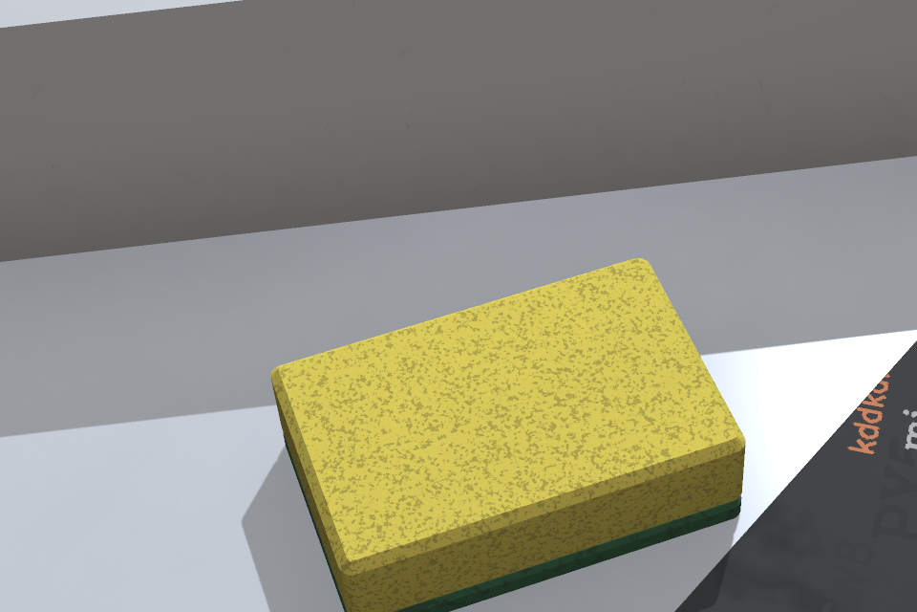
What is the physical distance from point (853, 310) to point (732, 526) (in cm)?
6.8

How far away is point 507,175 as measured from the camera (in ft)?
1.632

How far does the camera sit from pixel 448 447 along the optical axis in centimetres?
42.3

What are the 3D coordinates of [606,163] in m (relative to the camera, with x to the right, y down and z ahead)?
(0.036, -0.035, 0.497)

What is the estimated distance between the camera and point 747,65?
1.565 feet

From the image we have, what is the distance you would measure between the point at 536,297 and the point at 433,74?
0.200 feet

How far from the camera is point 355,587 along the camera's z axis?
41.0cm

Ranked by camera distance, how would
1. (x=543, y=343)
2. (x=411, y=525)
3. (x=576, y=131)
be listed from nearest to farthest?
1. (x=411, y=525)
2. (x=543, y=343)
3. (x=576, y=131)

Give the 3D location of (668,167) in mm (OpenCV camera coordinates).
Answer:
(52, -34, 501)

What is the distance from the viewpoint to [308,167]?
0.489 meters

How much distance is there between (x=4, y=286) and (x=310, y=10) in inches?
4.34

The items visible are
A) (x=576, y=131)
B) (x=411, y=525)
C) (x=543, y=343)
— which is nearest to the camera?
(x=411, y=525)

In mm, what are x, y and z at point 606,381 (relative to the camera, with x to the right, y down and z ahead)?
(32, 16, 431)

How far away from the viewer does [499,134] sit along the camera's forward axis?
1.595 ft

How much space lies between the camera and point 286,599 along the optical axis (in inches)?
17.08

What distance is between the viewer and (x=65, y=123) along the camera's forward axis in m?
0.470

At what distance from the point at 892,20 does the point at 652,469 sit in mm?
129

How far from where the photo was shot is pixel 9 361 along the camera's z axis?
482 mm

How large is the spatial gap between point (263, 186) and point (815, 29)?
137 millimetres

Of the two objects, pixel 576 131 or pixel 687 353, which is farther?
pixel 576 131

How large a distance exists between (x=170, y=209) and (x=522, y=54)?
96 mm

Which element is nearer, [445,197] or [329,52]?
[329,52]

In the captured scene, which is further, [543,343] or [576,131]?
[576,131]
